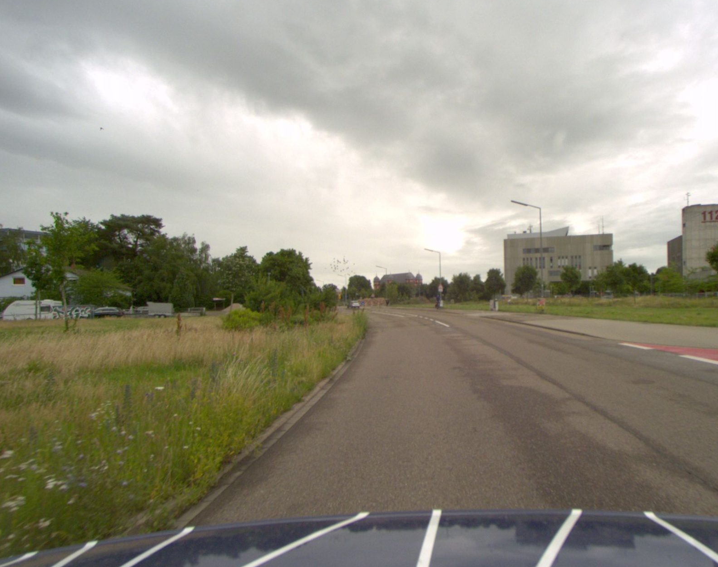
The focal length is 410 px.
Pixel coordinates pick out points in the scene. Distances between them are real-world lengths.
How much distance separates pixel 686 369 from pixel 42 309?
57303mm

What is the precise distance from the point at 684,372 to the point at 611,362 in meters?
1.69

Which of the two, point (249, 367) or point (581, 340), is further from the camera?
point (581, 340)

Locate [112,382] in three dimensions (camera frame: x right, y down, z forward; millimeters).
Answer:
(-4469, 1893, 8767)

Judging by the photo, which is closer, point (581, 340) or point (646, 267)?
point (581, 340)

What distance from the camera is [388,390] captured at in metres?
7.81

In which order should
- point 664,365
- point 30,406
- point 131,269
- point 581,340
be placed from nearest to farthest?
1. point 30,406
2. point 664,365
3. point 581,340
4. point 131,269

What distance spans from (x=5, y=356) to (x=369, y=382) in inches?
333

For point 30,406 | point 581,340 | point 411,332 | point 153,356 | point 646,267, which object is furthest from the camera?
point 646,267

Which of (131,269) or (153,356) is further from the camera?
(131,269)

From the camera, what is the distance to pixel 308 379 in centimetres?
835

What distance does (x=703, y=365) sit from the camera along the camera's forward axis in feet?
25.3

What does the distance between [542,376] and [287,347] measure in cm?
686

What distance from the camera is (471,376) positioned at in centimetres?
841

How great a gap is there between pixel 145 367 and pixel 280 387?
4.66 meters

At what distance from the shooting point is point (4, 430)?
554 centimetres

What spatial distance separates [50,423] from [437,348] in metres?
10.3

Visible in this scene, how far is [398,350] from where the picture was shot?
14.0 m

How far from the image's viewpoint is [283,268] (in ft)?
219

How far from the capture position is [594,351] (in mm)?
10829

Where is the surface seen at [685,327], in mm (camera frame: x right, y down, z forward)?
(13153, 1762, 14350)

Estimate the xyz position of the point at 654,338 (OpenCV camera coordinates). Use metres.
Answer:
(10.03, 1.84, 12.29)

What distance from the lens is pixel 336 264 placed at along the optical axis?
51.3m
